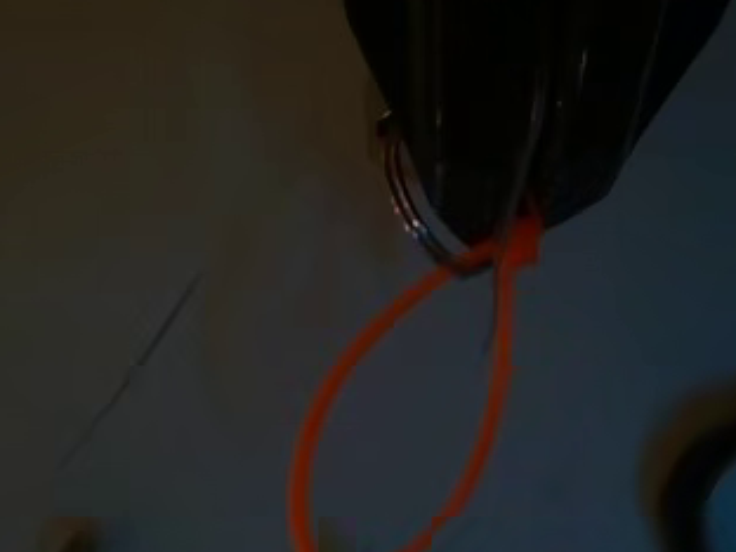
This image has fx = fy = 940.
Can you tell how far the point at x=27, y=536 is from the camera? Use m.
Answer:
around 0.161 metres
Based on this photo, what's the distance between the point at x=619, y=491 and the point at x=27, y=536? Use m.
Answer:
around 0.105 metres
For this image, determine the depth of the point at x=71, y=350. Use m.
Answer:
around 0.170 metres
Which object, the point at x=531, y=156 or the point at x=619, y=491, has more distance to the camera?
Answer:
the point at x=619, y=491
Which of the two, the point at x=548, y=220 or the point at x=168, y=373, is further from the camera?
Answer:
the point at x=168, y=373
